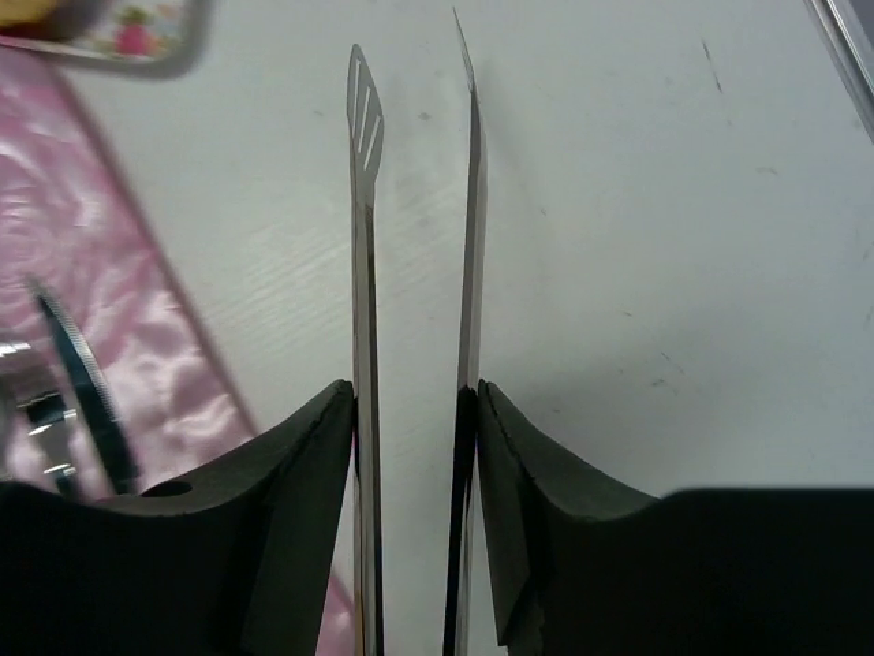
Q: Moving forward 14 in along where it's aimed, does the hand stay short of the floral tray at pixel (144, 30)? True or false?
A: False
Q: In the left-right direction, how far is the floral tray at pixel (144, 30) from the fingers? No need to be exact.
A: 0.14 m to the left
